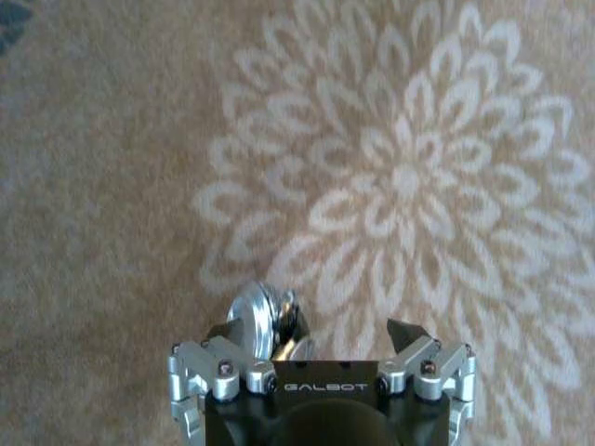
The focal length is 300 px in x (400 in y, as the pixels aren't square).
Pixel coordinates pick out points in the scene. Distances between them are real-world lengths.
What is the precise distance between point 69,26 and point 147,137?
133 mm

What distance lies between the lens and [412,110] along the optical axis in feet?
1.093

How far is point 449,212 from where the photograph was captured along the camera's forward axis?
31.4 cm

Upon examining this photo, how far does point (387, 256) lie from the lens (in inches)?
11.82

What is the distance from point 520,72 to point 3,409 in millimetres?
578

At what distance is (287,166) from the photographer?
311 mm

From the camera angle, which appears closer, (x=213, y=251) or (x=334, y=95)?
(x=213, y=251)

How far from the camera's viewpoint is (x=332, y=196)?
0.308 metres

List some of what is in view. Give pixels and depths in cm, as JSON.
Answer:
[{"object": "floor", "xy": [122, 186], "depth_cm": 29.5}]

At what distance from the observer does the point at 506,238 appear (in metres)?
0.313

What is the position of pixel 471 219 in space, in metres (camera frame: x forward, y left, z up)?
(0.314, -0.179, 0.006)

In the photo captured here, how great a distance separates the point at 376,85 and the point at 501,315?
22.0 cm

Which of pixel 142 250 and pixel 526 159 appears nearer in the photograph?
pixel 142 250

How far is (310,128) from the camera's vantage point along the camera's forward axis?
320 millimetres

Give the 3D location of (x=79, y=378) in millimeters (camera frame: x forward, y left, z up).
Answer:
(262, 194, -99)

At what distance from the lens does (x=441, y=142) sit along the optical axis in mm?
328

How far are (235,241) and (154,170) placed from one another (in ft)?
0.323
